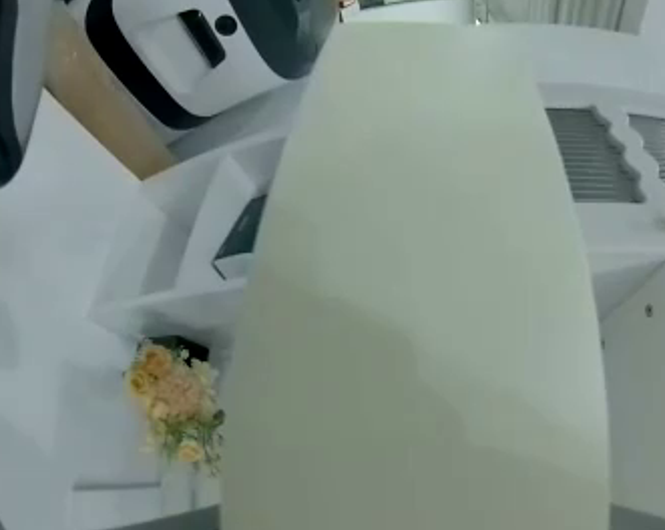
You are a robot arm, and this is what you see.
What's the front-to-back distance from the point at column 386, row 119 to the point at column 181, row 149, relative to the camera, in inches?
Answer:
45.7 inches
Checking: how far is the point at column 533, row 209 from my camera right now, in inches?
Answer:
2.3 inches
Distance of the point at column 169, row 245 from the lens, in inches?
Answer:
26.1 inches
